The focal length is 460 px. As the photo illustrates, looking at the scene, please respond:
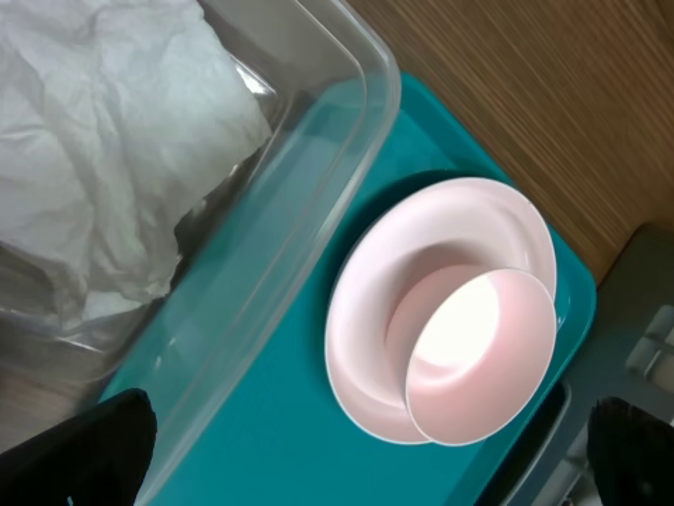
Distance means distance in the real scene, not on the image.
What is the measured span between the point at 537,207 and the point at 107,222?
28.6 cm

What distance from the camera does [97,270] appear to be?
7.79 inches

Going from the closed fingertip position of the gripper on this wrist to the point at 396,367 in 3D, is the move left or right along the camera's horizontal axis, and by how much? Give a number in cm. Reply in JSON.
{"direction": "right", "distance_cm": 2.9}

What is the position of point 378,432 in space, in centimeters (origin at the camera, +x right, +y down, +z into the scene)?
(2.8, 11.9, 30.2)

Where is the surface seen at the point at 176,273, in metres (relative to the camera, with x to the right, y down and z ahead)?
(-0.081, 0.010, 0.237)

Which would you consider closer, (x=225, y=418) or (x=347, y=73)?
(x=347, y=73)

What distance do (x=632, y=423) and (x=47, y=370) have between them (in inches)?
9.89

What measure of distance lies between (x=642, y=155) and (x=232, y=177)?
0.345 m

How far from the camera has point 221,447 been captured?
0.921 feet

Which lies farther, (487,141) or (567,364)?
(567,364)

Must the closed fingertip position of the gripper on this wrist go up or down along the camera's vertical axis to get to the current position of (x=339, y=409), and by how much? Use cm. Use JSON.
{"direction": "down", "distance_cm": 7.2}

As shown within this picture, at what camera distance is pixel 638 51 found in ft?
1.110

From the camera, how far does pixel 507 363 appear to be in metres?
0.323

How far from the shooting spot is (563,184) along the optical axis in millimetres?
343

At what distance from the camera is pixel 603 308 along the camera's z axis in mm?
375

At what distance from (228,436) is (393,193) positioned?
179mm

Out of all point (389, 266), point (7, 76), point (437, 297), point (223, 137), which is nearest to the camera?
point (7, 76)

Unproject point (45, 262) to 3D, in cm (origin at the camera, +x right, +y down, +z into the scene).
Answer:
(-11.5, 0.4, 18.8)

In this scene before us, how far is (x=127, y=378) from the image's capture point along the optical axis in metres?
0.240

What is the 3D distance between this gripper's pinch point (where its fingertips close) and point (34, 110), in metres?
0.158

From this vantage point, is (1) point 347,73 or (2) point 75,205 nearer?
(2) point 75,205

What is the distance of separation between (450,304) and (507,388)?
74mm

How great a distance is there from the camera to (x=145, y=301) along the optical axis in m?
0.228

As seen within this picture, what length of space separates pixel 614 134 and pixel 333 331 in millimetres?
277

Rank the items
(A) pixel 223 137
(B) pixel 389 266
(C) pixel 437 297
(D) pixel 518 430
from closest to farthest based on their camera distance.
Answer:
1. (A) pixel 223 137
2. (C) pixel 437 297
3. (B) pixel 389 266
4. (D) pixel 518 430

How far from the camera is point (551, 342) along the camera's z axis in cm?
30.4

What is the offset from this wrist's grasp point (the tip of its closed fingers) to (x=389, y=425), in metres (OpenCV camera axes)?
(0.030, 0.084, 0.216)
